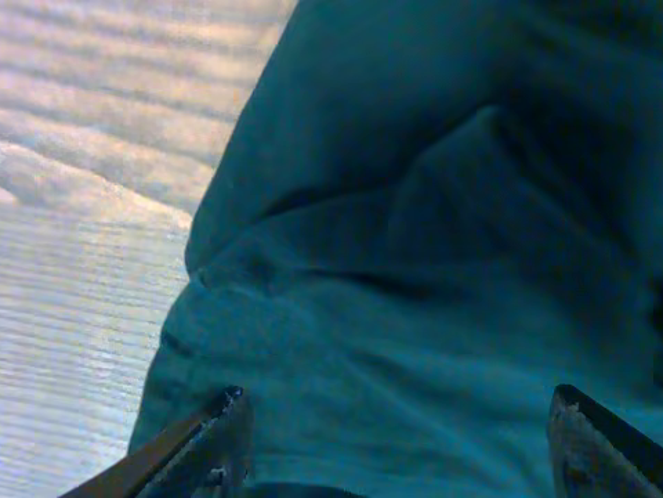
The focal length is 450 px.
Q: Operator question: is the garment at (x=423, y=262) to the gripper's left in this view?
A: no
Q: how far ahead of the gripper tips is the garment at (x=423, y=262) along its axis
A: 5.9 cm
